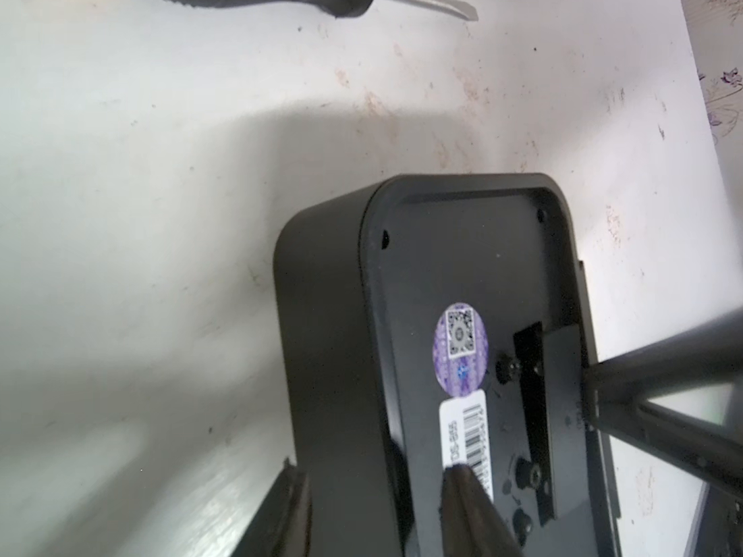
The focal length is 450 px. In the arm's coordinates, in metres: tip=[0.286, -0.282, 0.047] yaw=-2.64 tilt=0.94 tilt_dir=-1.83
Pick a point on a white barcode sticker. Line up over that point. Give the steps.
White barcode sticker: pixel (462, 412)
Going straight down, the gripper lands at: (380, 485)
Gap right in the image ≈ 0.024 m
Gap up in the image ≈ 0.011 m
Image right, in the arm's axes = (cos(yaw), sin(yaw)) = (cos(-2.64), sin(-2.64)) = (-0.877, -0.481)
Image up, in the arm's axes = (-sin(yaw), cos(yaw)) = (0.481, -0.877)
Move = gap right × image right + gap up × image up = 0.024 × (-0.877, -0.481) + 0.011 × (0.481, -0.877) = (-0.016, -0.021) m
New position = tip + move = (0.286, -0.282) + (-0.016, -0.021) = (0.270, -0.303) m
Length of the move = √((-0.016)² + (-0.021)²) = 0.026 m
Lined up already (within 0.02 m)? 0.026 ≥ 0.02, so no
